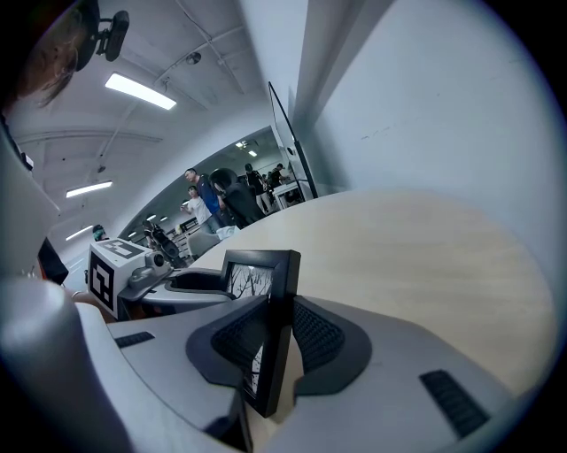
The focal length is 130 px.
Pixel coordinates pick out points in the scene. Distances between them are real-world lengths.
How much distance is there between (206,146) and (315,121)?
273.1cm

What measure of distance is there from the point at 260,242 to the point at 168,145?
4069mm

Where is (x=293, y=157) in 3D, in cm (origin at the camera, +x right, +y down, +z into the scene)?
(12.8, -69.9, 124.4)

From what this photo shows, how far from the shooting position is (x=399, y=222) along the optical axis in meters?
0.262

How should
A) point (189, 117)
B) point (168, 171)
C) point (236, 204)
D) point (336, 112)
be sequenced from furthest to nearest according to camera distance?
point (168, 171) → point (189, 117) → point (236, 204) → point (336, 112)

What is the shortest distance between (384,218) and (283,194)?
2.854 meters

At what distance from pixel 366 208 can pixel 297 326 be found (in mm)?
445

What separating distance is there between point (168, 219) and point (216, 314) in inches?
218.71

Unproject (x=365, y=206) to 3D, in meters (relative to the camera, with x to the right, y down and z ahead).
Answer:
(0.301, -0.074, 0.425)

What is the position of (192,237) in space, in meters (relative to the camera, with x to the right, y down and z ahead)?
(-0.991, 0.114, 1.337)

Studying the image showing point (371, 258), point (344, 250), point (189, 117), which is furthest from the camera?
point (189, 117)

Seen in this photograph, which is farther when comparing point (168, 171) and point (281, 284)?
point (168, 171)

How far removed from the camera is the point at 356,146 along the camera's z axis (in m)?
0.655

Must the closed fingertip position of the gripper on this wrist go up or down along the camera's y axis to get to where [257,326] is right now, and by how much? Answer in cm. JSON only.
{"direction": "down", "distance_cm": 2.3}

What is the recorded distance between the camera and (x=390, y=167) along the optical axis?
0.469 metres

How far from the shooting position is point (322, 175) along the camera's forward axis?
1682 mm

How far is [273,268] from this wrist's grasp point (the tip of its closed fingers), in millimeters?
18

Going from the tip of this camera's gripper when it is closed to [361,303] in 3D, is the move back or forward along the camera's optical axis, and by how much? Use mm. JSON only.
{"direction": "forward", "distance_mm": 46}

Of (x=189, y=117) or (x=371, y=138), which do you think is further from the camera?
(x=189, y=117)

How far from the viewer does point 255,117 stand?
2.322 meters

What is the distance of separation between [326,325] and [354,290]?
14.3 centimetres

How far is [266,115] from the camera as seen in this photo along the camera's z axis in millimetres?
2306

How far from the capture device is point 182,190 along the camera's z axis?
11.421ft

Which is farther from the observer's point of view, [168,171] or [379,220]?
[168,171]

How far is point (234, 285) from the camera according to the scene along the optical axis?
13.2 centimetres

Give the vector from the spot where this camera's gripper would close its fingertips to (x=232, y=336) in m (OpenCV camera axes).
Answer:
(-0.021, 0.011, -0.044)

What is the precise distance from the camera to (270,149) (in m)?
3.424
